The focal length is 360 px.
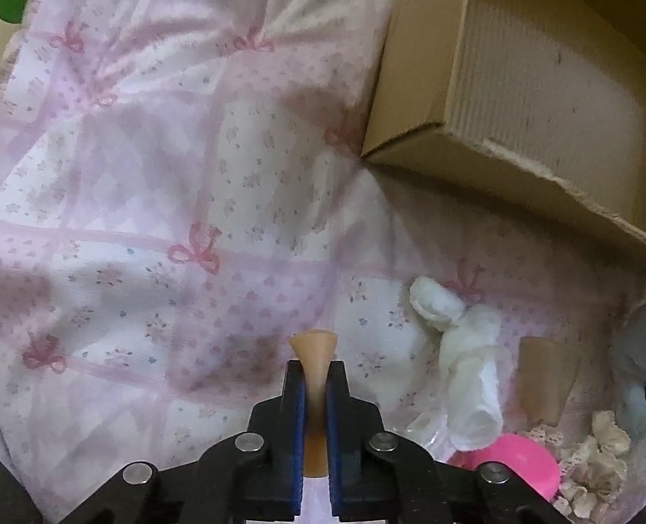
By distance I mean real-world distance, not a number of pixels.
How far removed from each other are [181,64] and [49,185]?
88 millimetres

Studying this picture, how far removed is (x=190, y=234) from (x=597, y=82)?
0.272 meters

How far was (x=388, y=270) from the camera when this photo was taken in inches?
6.19

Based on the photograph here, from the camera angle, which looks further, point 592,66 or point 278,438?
point 592,66

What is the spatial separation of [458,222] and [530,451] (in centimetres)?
11.7

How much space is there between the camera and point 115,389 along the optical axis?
13.2 centimetres

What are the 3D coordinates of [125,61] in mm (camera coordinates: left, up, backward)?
(108, 112, -157)

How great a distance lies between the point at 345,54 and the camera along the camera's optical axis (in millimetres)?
165

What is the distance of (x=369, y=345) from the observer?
0.150 metres

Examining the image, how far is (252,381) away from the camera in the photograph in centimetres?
14.5

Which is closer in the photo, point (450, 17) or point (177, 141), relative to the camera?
point (450, 17)

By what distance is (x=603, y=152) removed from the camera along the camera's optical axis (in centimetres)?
18.2

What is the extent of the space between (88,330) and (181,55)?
141 millimetres

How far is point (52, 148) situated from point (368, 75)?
16.4 centimetres

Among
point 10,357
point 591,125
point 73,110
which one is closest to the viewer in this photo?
point 10,357

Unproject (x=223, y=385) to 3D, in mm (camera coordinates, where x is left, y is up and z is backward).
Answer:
(42, -52, -144)

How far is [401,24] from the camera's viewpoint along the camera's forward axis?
0.447ft

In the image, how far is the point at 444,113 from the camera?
0.251 ft

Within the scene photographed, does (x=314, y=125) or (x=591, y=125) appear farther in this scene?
(x=591, y=125)

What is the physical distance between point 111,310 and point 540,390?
0.703ft

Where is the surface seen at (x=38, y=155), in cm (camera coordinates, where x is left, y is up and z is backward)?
(14.7, 5.7, -13.9)

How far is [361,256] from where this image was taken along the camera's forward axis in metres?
0.155

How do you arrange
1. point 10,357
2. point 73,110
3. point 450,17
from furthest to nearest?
point 73,110 → point 10,357 → point 450,17
